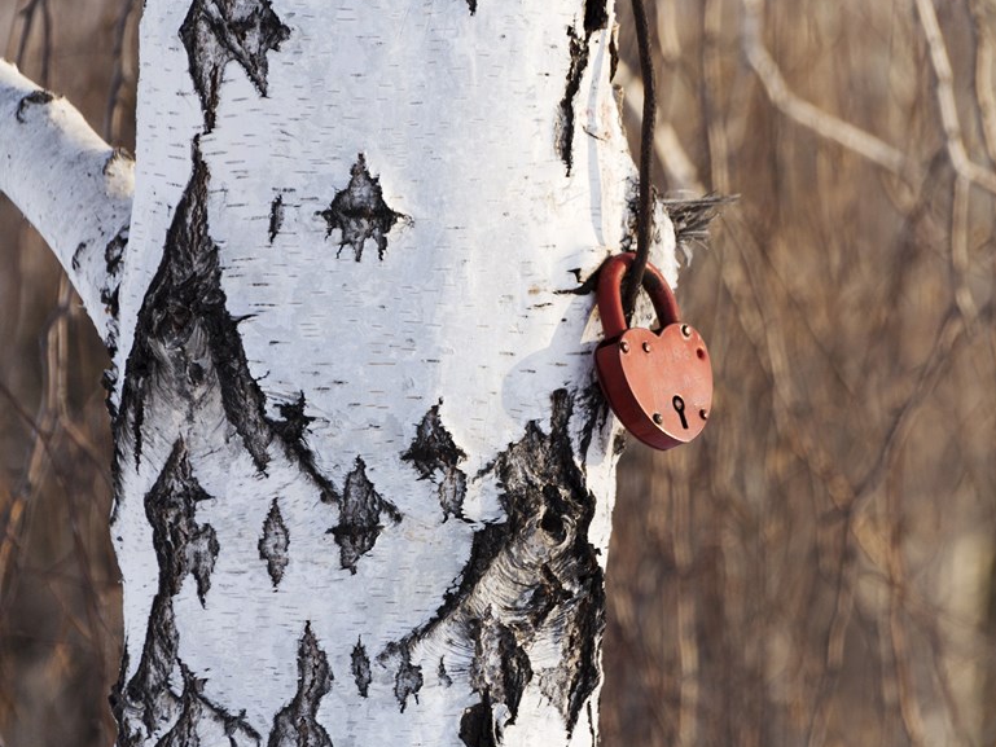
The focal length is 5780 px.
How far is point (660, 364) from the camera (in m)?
3.110
